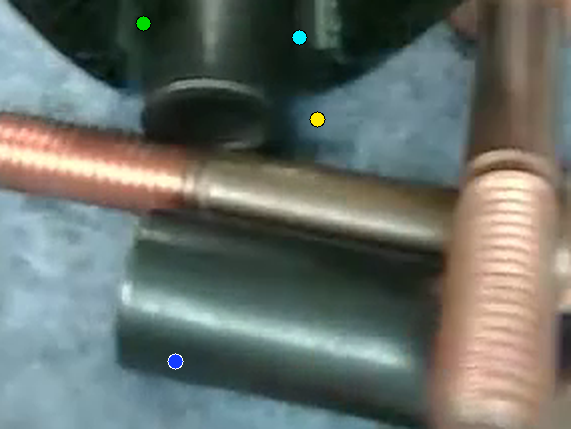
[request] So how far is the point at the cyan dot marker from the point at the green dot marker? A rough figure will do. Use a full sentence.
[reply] A string stretched from the point at the cyan dot marker to the point at the green dot marker would measure 2 centimetres.
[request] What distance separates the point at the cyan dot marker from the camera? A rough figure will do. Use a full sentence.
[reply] The camera depth at the point at the cyan dot marker is 11 centimetres.
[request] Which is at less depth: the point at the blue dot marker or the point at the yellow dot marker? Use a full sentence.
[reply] Looking at the point at the blue dot marker and the point at the yellow dot marker, the camera sits closer to the point at the blue dot marker.
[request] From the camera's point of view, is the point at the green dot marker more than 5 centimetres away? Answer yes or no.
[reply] Yes.
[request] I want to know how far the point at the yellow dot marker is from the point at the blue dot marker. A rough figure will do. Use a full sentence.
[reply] As the crow flies, the point at the yellow dot marker to the point at the blue dot marker is 4 centimetres.
